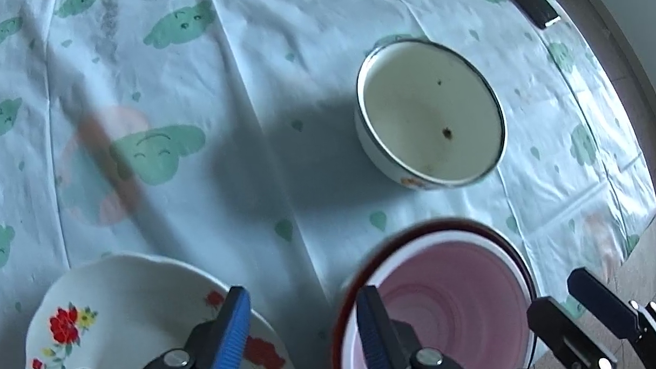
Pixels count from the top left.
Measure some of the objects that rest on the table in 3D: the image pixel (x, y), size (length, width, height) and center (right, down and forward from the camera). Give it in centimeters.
1. white enamel bowl: [425, 116], [11.0, 10.1, 4.6], [6.4, -4.6, 21.8] cm

